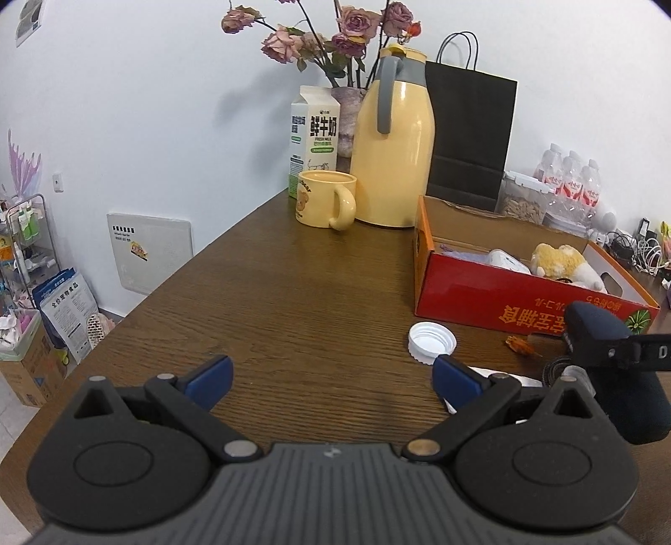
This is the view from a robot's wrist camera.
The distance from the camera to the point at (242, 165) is 78.6 centimeters.
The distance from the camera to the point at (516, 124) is 59.1 centimeters.
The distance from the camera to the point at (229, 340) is 25.3 centimeters.
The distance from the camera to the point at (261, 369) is 22.9 centimeters.
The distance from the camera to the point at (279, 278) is 34.7 centimeters.
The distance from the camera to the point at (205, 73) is 67.2 centimeters.
